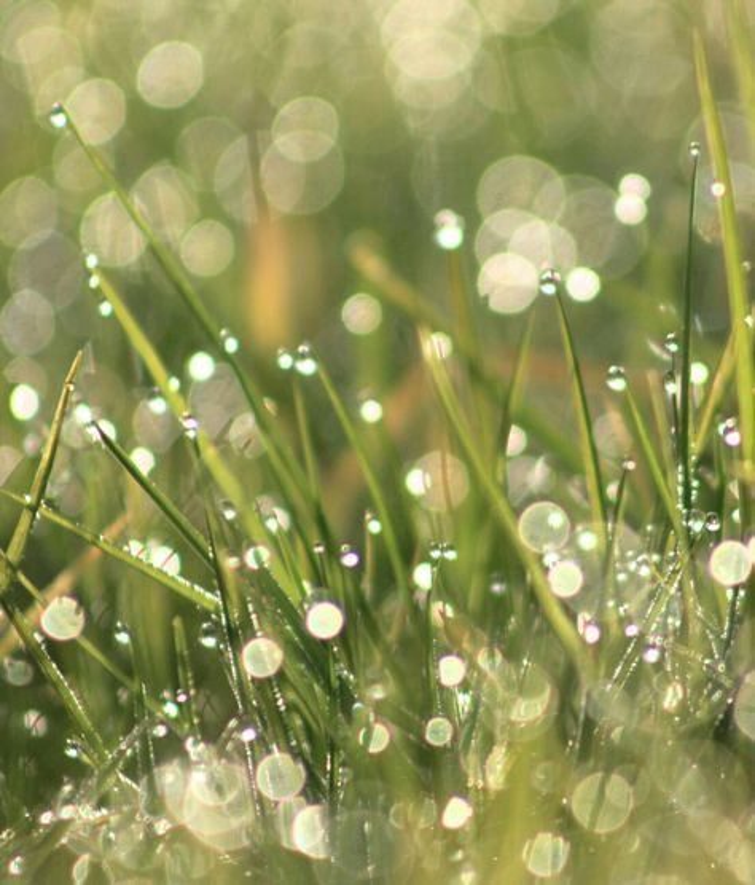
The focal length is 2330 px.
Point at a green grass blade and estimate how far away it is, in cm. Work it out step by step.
Position in the image: (508, 522)
Endpoints: (426, 334), (588, 678)
Apparent size = √((588 − 426)² + (678 − 334)²) = 380 px
Actual size ≈ 3.3 cm
Distance = focal length × actual size / apparent size = 2330 × 3.3 / 380 = 20.2 cm
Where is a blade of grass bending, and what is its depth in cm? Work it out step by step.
Position in the image: (207, 326)
Endpoints: (61, 106), (303, 511)
Apparent size = √((303 − 61)² + (511 − 106)²) = 472 px
Actual size ≈ 4.4 cm
Distance = focal length × actual size / apparent size = 2330 × 4.4 / 472 = 21.7 cm
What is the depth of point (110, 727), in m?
0.212
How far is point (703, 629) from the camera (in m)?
0.199
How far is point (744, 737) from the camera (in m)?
0.194
